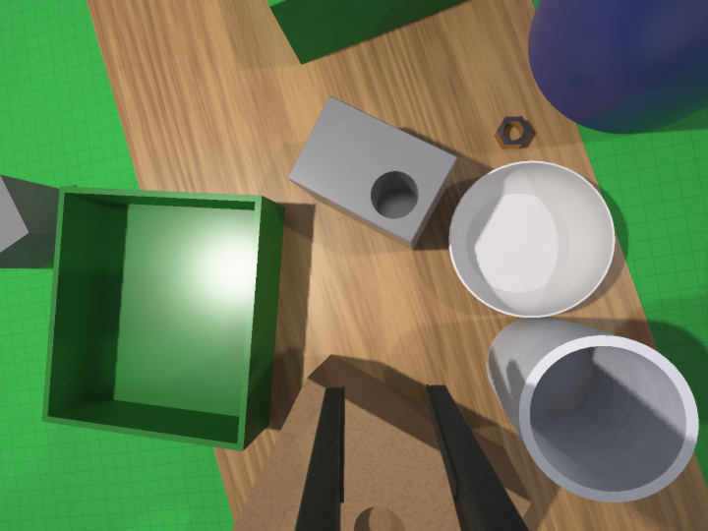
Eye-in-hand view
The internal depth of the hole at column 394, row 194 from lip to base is 0.038 m.
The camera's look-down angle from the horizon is 81°.
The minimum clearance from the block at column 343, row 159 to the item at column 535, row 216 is 0.011 m.
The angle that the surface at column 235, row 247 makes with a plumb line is 90°.
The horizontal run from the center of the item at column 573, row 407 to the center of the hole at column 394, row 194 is 0.120 m.
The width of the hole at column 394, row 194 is 0.022 m.
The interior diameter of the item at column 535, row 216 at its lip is 0.079 m.
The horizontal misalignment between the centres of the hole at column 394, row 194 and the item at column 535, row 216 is 0.070 m.
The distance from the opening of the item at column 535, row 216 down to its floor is 0.026 m.
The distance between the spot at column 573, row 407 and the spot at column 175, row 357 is 0.241 m.
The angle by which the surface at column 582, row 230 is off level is 53°.
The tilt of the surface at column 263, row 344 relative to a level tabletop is 90°.
